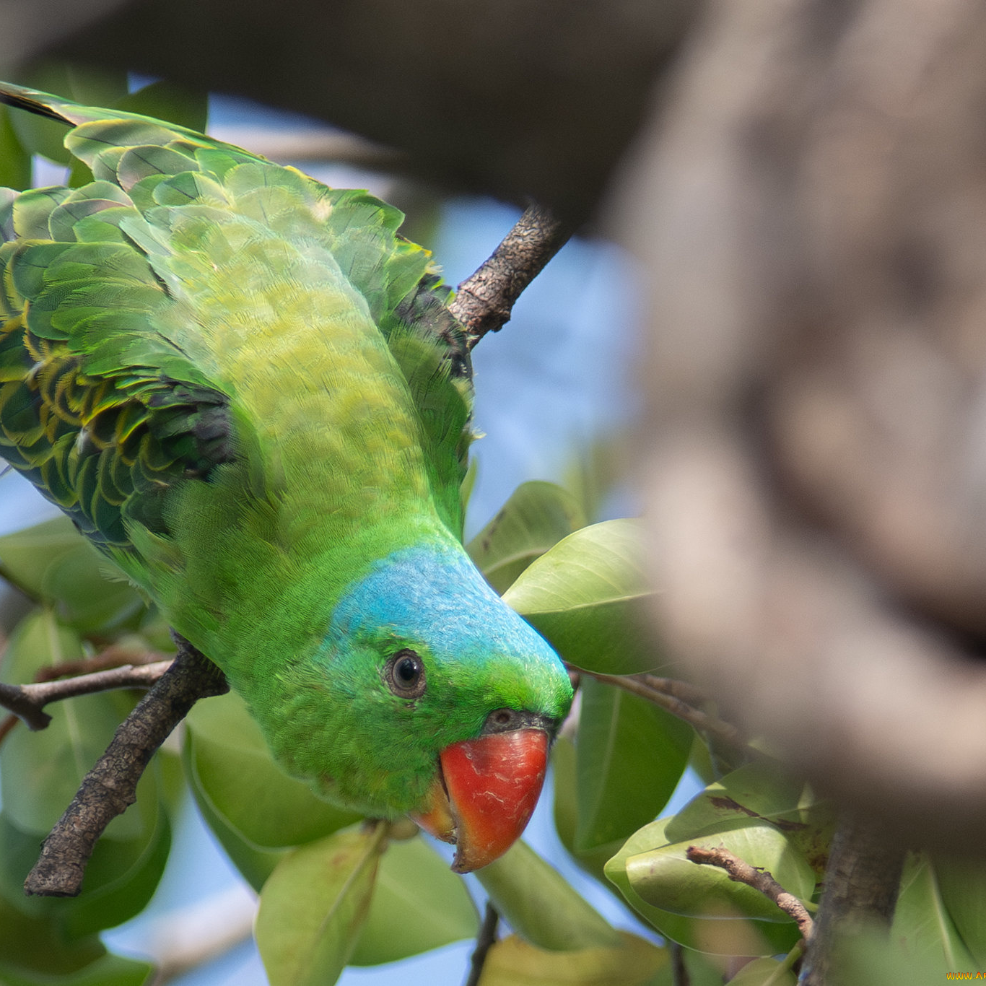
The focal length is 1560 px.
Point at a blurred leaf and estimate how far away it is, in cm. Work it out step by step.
Position in the image: (63, 741)
Endpoints: (30, 617), (107, 836)
Apparent size = √((107 − 30)² + (836 − 617)²) = 232 px
Real size ≈ 6.0 cm
Depth = focal length × real size / apparent size = 1560 × 6.0 / 232 = 40.3 cm
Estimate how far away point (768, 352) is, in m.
0.188
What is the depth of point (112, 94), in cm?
45.6
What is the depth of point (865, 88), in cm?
19.3
